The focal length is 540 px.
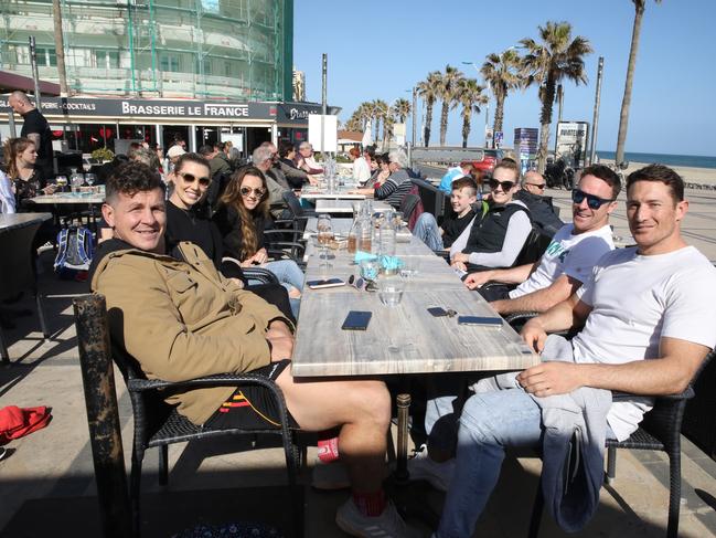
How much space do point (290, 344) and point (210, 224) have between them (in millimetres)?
1692

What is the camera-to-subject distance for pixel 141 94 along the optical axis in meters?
30.5

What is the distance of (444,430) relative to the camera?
2.65 metres

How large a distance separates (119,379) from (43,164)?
5422 mm

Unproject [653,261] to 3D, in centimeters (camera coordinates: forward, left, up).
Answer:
(229, -125, 3)

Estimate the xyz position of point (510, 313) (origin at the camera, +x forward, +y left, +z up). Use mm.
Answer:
(3229, -912, -264)

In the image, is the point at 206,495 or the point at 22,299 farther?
the point at 22,299

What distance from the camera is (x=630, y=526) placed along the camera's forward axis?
244cm

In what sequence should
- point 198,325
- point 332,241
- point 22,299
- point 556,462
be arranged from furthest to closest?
point 22,299 > point 332,241 > point 198,325 > point 556,462

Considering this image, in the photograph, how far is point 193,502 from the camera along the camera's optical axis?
8.43 ft

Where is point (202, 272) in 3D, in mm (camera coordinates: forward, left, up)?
(2674, 771, -16)

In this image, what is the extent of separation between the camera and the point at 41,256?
7504mm

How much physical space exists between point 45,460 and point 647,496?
3.11 m

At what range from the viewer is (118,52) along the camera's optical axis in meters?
30.7

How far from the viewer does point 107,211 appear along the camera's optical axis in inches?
96.7

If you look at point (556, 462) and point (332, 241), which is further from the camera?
point (332, 241)

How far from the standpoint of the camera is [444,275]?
10.3ft

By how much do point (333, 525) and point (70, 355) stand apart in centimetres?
292

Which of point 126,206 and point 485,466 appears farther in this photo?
point 126,206

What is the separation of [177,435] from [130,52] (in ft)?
110

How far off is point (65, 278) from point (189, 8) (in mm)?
28904

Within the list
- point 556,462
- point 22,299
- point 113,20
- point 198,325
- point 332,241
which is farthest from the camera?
point 113,20

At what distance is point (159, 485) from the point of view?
270cm
